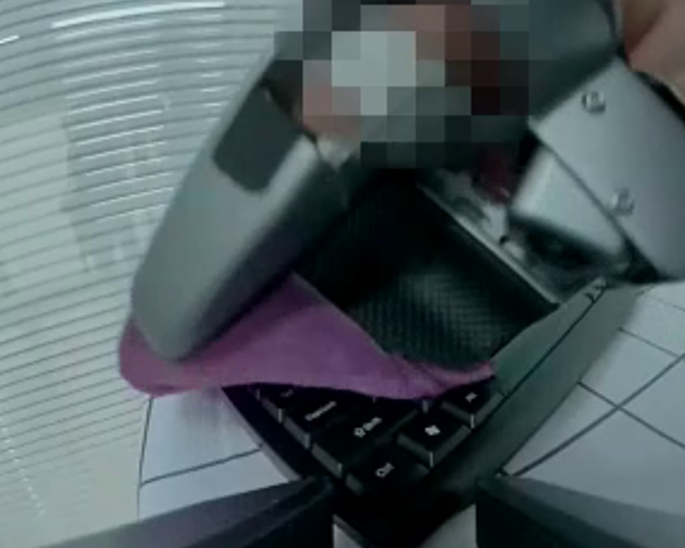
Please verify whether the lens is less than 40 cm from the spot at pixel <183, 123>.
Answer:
no
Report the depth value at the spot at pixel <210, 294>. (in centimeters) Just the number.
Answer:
10.6
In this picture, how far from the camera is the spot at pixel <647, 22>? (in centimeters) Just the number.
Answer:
7.7
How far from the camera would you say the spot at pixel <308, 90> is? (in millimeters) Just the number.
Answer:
89
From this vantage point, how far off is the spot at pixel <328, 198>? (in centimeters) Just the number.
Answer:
9.9
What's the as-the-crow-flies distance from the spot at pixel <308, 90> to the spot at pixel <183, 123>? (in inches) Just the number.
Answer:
19.9
